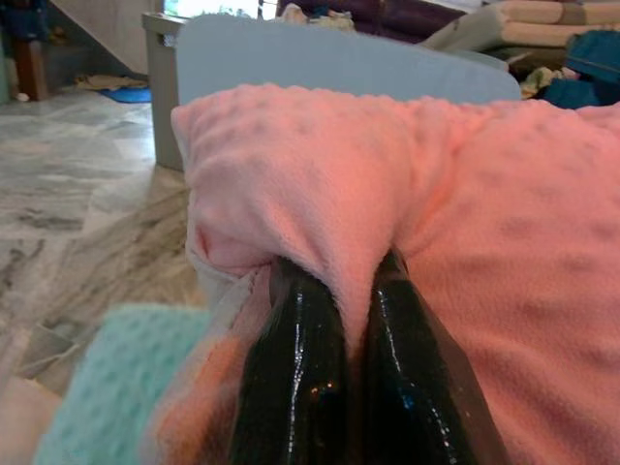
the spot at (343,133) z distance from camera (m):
0.10
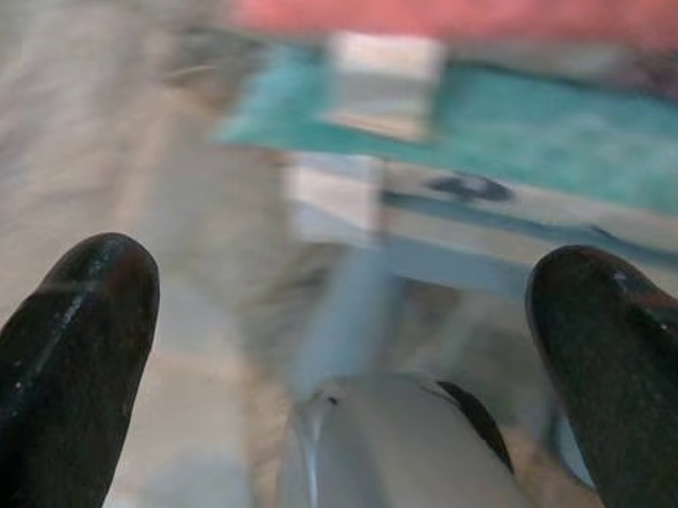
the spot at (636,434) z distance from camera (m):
0.08
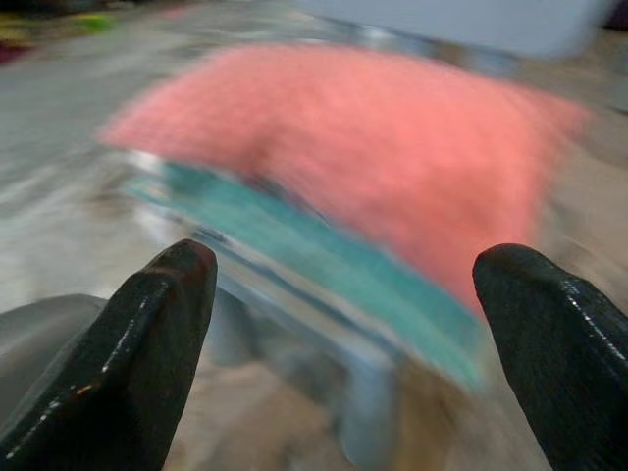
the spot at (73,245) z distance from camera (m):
0.92
